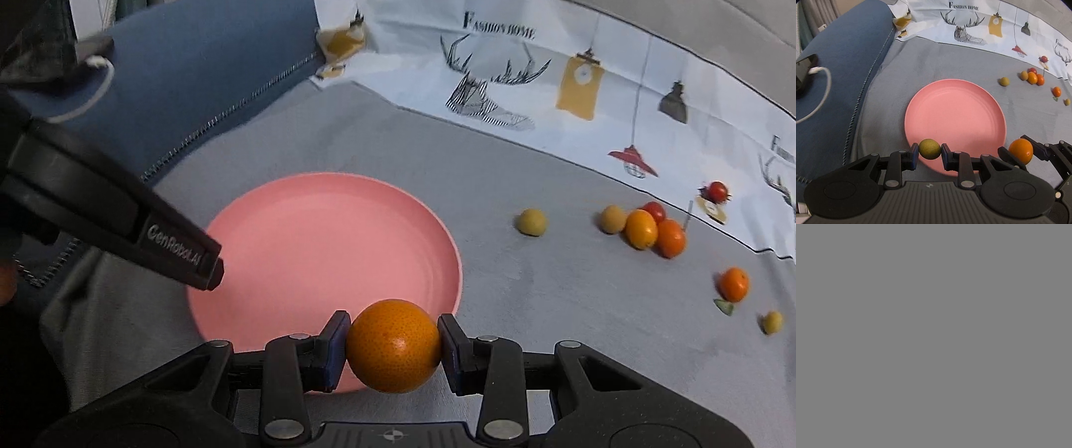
Pixel column 834, row 72 — depth?
Options: 16 cm | 31 cm
16 cm

Please determine how far apart pixel column 899, row 166 and the small olive-green fruit near column 930, row 149 are.
Options: 3 cm | 6 cm
6 cm

Tell me the distance between the camera and the printed white cloth near column 977, row 22.
Options: 40 cm | 19 cm | 83 cm | 172 cm
40 cm

Checking: how far is the pink plate near column 955, row 110 from my camera right now?
Options: 38 cm | 26 cm
26 cm

Estimate depth: the blue cushion near column 839, row 77.
Options: 4 cm | 17 cm | 8 cm
17 cm

Relative to the camera, is the small olive-green fruit near column 930, row 149 nearer than pixel column 1018, row 91?
Options: Yes | No
Yes

